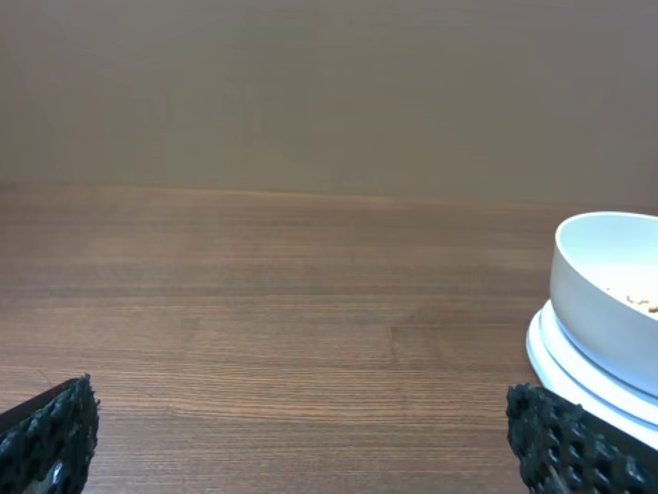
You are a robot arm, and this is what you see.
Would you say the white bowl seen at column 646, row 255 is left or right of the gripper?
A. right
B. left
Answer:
A
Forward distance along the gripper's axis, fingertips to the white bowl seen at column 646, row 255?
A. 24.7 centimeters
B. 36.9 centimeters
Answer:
A
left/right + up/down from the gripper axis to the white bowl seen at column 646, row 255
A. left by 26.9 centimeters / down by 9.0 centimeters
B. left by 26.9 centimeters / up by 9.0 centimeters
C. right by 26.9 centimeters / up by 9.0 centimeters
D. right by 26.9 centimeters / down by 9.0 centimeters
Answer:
D
